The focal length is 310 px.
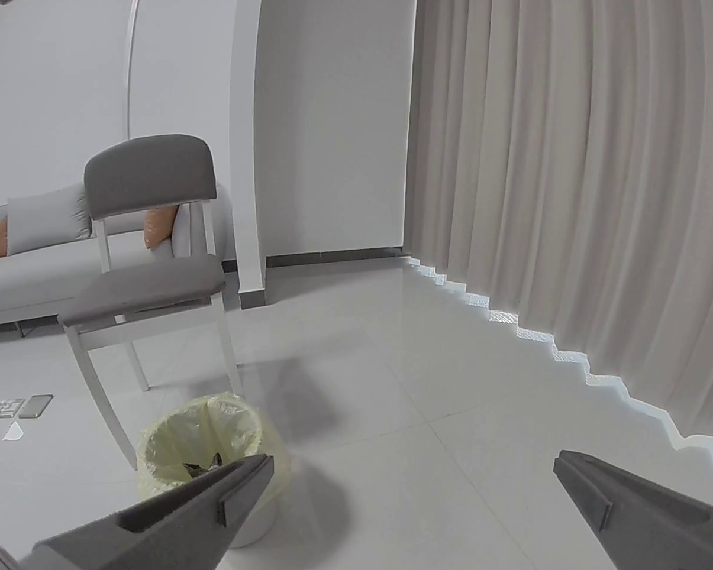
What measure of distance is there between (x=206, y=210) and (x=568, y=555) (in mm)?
1299

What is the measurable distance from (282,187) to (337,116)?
65.1 cm

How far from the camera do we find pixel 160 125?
180.6 centimetres

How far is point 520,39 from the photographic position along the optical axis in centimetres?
103.9

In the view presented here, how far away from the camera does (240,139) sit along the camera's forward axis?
138.9cm

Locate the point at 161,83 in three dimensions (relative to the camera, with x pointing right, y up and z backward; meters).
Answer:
(-1.341, 1.335, -1.717)

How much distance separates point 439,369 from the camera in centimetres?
106.5

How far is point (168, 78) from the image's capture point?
1.715m

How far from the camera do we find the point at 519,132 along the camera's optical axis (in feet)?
3.876

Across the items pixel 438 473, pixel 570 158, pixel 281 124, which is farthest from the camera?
pixel 281 124

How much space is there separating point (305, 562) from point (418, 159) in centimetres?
230.9

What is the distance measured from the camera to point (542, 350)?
1.133 metres

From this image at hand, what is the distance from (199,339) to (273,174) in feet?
4.204

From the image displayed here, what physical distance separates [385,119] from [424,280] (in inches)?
50.62

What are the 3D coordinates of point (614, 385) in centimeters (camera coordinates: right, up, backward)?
(92.7, -36.0, -83.5)

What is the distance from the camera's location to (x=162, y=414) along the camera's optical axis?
86.6cm

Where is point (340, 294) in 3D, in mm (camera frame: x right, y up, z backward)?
(-94, -55, -1789)

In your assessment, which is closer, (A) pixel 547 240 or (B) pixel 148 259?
(A) pixel 547 240

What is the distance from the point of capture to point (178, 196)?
33.98 inches

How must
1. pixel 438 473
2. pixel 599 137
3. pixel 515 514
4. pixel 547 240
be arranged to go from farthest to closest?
pixel 547 240, pixel 599 137, pixel 438 473, pixel 515 514

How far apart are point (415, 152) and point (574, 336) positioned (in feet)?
5.760

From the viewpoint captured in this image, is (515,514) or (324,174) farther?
(324,174)
